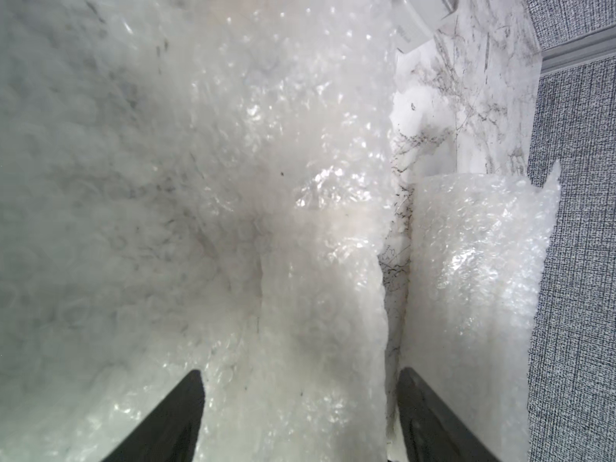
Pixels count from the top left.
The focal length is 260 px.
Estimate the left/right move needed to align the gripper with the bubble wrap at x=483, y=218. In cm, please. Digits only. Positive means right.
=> 14.6
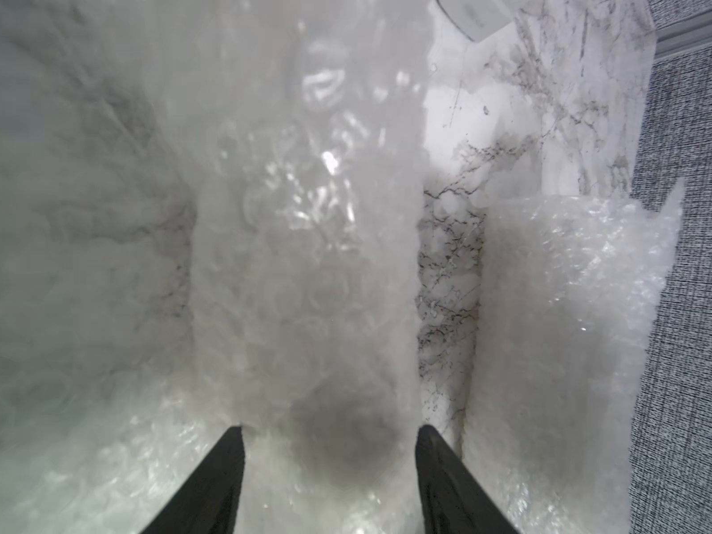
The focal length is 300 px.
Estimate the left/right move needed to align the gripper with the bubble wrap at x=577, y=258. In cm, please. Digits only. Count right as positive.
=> 15.3
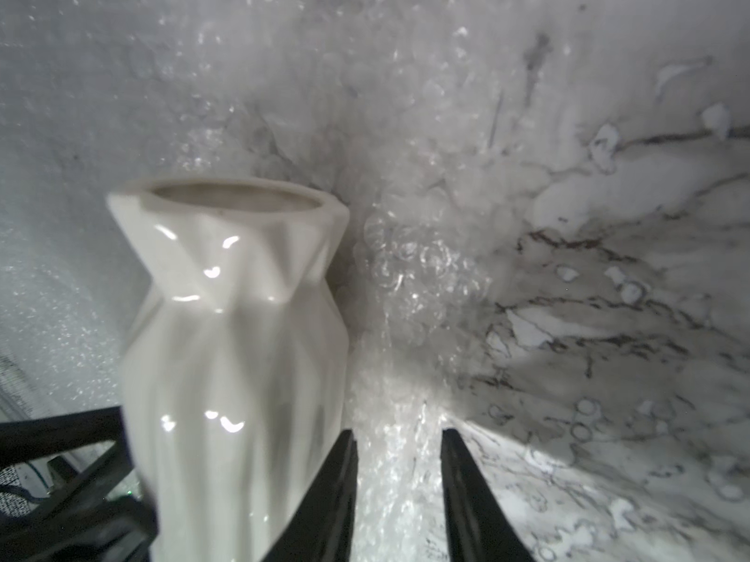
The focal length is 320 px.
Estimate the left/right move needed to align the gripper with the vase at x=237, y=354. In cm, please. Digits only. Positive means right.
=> -3.7
